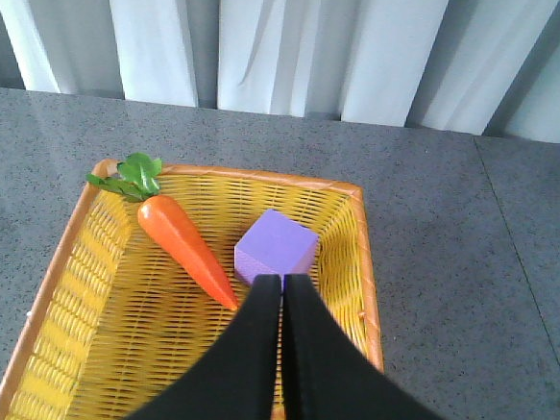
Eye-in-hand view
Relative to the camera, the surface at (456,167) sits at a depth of 657 millimetres.
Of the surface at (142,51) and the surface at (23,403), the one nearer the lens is the surface at (23,403).
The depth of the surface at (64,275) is 417 millimetres.
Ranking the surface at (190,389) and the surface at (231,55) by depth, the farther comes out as the surface at (231,55).
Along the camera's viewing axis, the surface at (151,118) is 644 millimetres out.
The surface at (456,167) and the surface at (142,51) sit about 449 millimetres from each other.
